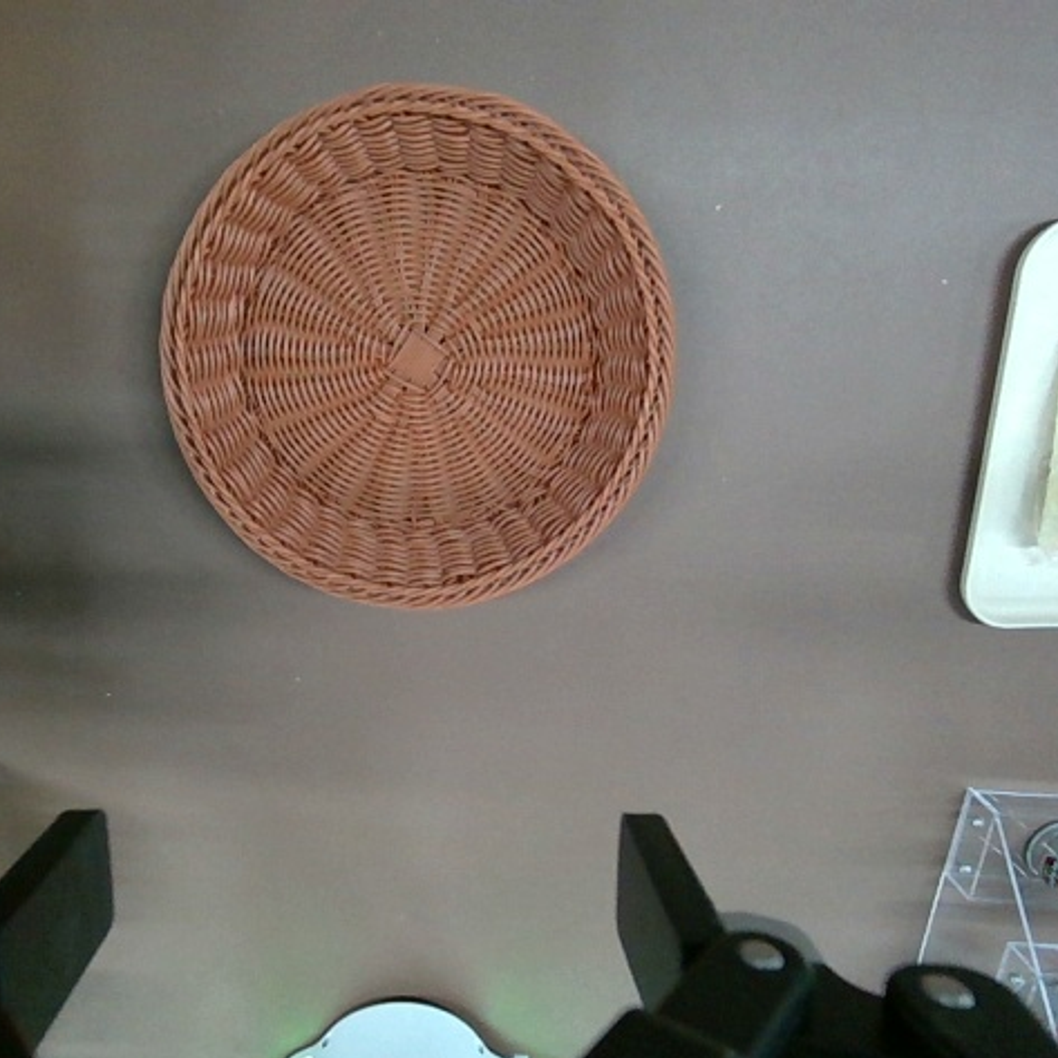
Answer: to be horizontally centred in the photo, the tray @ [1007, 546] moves left.
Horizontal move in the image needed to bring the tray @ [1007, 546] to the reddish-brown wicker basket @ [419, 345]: left.
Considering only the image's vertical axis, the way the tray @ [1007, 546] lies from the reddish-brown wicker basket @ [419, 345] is down.
